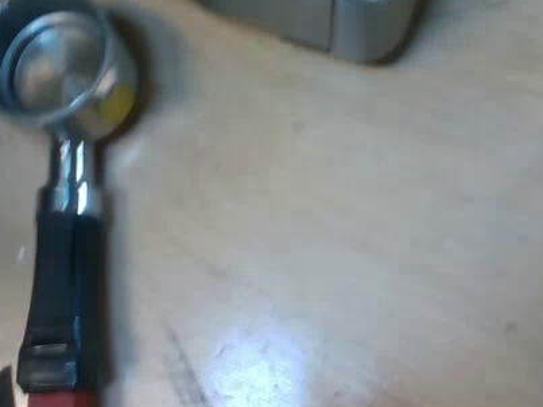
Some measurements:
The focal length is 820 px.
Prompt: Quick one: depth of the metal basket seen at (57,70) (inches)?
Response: 13.5

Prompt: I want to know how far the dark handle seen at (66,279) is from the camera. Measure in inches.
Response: 12.5

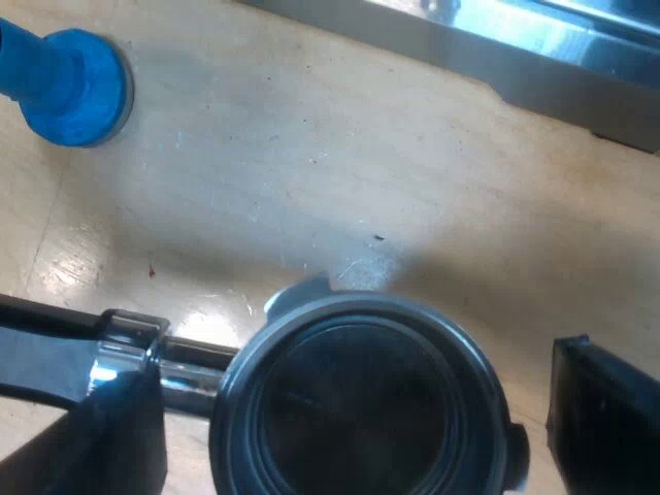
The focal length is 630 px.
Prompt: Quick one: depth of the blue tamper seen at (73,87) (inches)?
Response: 10.2

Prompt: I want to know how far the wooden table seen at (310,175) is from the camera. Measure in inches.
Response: 10.6

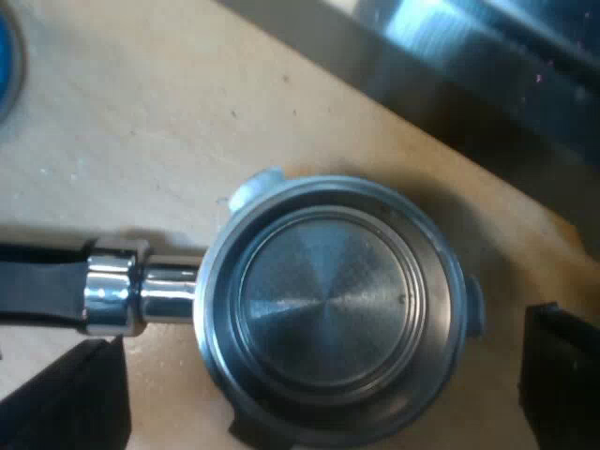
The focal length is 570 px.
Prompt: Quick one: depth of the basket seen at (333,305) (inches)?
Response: 5.6

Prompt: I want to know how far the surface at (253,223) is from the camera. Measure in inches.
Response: 5.1

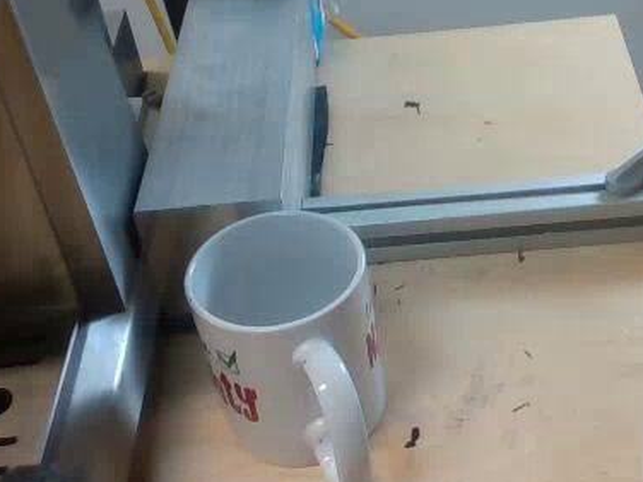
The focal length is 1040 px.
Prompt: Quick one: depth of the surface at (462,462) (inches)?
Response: 19.2

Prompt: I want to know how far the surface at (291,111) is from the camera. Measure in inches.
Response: 24.2

